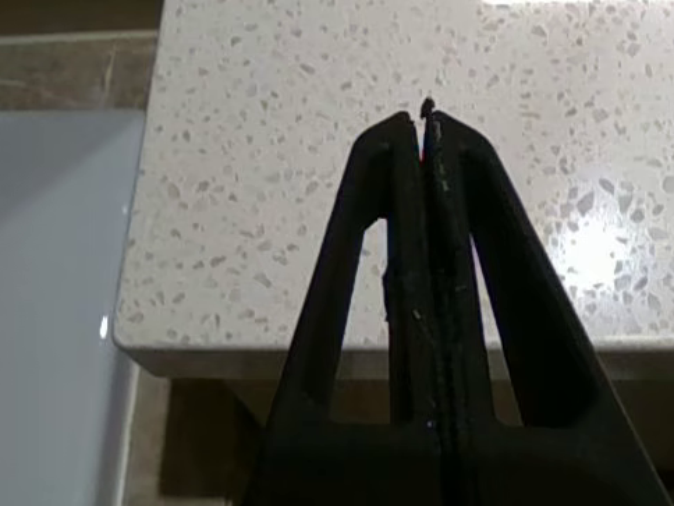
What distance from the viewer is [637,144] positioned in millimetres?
284

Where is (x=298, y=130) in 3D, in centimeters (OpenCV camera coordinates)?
(-1.3, -4.1, 30.2)

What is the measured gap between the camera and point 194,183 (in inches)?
11.83

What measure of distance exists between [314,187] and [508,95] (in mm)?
71

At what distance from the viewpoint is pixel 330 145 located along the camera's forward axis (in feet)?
0.981

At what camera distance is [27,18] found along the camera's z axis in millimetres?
618

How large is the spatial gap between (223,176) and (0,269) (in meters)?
0.306

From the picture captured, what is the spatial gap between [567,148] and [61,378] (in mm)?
346

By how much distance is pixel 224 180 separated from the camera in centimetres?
29.9

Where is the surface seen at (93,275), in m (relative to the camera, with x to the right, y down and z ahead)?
(-0.144, 0.012, 0.545)

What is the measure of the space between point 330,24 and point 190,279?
104 millimetres

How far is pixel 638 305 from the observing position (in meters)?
0.265

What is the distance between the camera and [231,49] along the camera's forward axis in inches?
12.55

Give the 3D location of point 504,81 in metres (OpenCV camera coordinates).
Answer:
(0.056, -0.057, 0.299)

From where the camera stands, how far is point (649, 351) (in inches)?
10.35

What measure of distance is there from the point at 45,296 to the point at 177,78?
270 millimetres

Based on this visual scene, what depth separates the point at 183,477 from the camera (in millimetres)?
521

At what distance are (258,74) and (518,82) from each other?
89 mm
